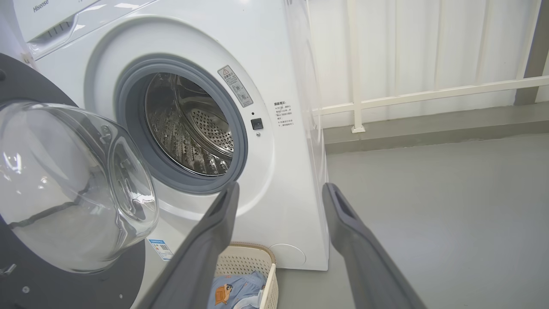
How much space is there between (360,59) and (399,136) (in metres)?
0.449

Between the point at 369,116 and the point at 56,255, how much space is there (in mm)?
1395

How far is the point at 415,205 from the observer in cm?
74.8

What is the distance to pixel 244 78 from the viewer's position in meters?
0.386

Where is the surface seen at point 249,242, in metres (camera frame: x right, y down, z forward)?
(-0.066, 0.200, 0.588)

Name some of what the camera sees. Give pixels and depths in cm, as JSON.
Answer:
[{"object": "basket", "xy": [257, 261], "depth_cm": 58.6}, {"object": "white railing", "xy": [430, 95], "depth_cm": 107.3}]

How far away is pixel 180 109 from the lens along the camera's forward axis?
837mm

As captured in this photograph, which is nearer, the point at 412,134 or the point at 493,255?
the point at 493,255

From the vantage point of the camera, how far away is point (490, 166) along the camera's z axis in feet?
2.676

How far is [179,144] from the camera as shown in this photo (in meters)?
0.786

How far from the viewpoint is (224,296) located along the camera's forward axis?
19.41 inches

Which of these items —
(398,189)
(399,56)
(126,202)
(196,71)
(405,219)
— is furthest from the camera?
(399,56)

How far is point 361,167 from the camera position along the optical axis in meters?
1.043

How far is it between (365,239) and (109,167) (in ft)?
1.315

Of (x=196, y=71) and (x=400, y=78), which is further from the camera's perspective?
(x=400, y=78)

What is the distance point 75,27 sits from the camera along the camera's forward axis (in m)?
0.400

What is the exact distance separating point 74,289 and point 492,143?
1475 mm

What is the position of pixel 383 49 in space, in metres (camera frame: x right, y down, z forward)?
(0.556, -0.606, 1.048)
